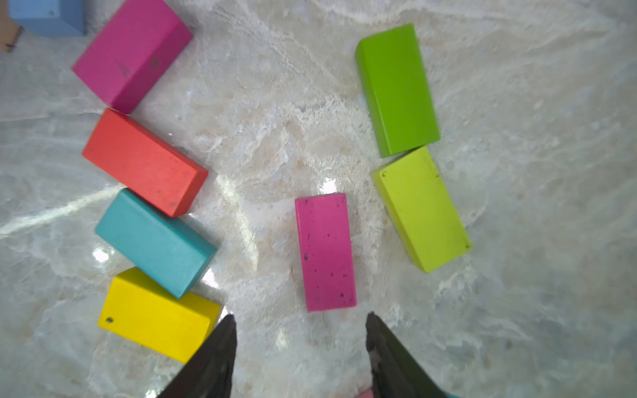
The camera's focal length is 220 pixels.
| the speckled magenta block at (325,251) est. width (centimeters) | 2.8 |
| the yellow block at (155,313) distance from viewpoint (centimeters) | 12.6 |
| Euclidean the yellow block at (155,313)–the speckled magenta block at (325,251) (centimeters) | 10.1 |
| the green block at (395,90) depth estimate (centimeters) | 11.7 |
